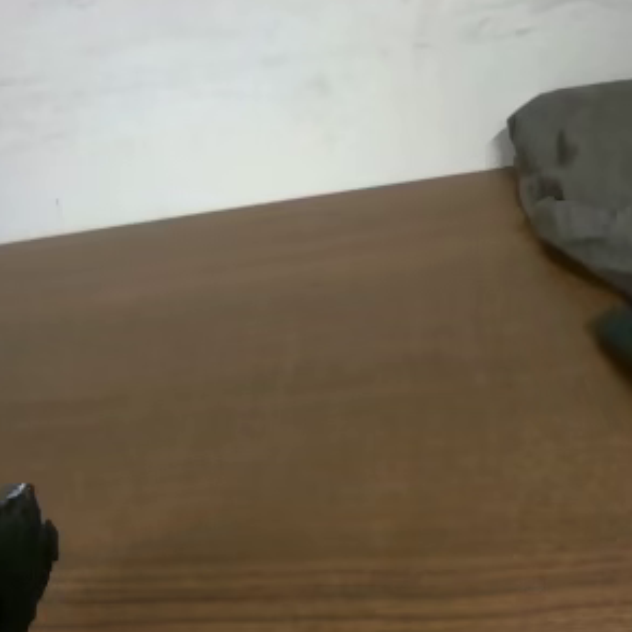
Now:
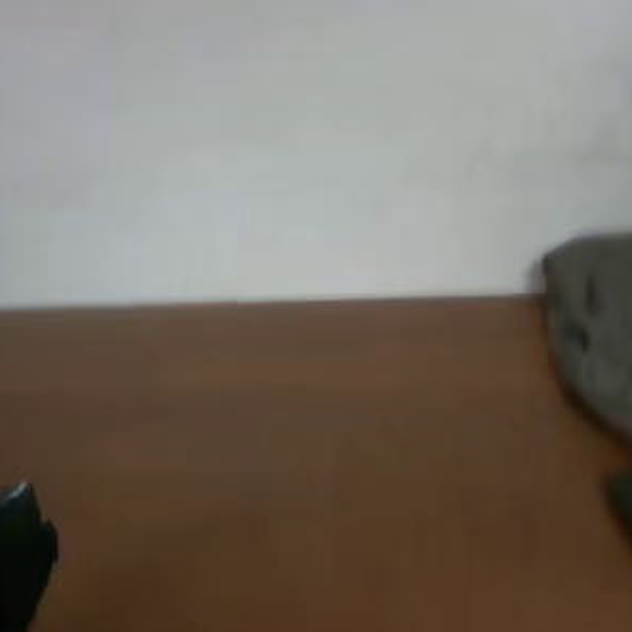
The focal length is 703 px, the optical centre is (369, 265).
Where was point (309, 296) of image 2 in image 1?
[264, 199]
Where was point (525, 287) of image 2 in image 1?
[491, 162]
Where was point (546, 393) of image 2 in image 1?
[523, 254]
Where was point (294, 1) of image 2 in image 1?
out of view
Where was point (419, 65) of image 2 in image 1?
out of view
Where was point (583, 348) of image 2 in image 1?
[557, 200]
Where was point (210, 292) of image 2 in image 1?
[157, 207]
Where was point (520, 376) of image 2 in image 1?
[494, 242]
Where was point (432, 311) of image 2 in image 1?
[396, 196]
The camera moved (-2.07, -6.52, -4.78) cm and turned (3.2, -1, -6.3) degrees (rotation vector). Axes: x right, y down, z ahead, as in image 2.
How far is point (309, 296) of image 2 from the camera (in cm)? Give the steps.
In image 1: (264, 199)
Lens distortion: small
Without the rotation = (264, 199) rotated by (-3.2, 1, 6.3) degrees = (283, 228)
Disparity in y = 228 - 296 = -68 px
Pixels from centre = 228 - 265 = -37 px
Depth = (focal length × move down - pixels from centre × move ahead) / disparity = (703 × (-6.52) - (-37) × (-4.78)) / (-68) = (-4583.56 - 176.86) / (-68) = -4760.42 / (-68) = 70.0 cm
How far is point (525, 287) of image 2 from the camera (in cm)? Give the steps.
In image 1: (491, 162)
Lens distortion: small
Without the rotation = (491, 162) rotated by (-3.2, 1, 6.3) degrees = (511, 216)
Disparity in y = 216 - 287 = -71 px
Pixels from centre = 216 - 265 = -49 px
Depth = (focal length × move down - pixels from centre × move ahead) / disparity = (703 × (-6.52) - (-49) × (-4.78)) / (-71) = (-4583.56 - 234.22) / (-71) = -4817.78 / (-71) = 67.9 cm
